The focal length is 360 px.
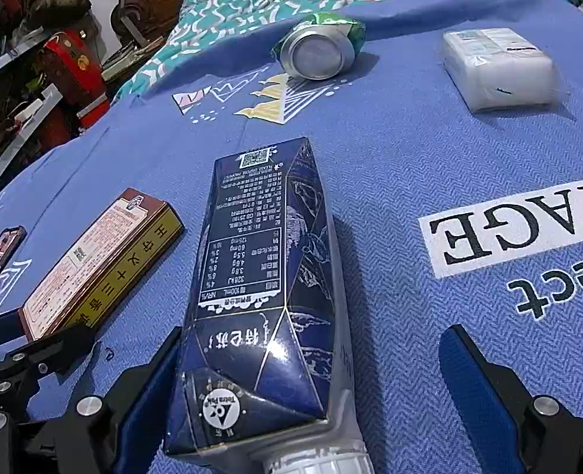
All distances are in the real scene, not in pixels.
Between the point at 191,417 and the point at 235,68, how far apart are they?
0.464 m

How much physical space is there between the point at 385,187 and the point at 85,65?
2.086 meters

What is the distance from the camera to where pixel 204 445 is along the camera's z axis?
0.072 meters

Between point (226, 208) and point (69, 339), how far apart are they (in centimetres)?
11.7

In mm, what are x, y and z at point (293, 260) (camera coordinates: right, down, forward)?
(1, 6, 100)

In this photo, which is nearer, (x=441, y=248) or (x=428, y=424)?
(x=428, y=424)

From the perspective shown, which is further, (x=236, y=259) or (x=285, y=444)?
(x=236, y=259)

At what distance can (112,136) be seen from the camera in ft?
1.458

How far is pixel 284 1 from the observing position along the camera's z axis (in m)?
0.802

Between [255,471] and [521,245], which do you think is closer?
[255,471]

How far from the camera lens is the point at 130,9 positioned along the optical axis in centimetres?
167.6

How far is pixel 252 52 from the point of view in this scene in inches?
16.98

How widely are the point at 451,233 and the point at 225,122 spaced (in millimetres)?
240

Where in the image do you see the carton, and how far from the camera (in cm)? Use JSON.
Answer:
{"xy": [268, 311], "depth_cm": 9.0}

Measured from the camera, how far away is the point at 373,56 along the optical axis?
1.062 feet

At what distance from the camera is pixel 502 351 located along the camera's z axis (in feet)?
0.339

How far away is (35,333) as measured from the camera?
6.42 inches

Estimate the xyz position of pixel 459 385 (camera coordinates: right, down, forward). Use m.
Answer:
(0.047, 0.042, 0.090)
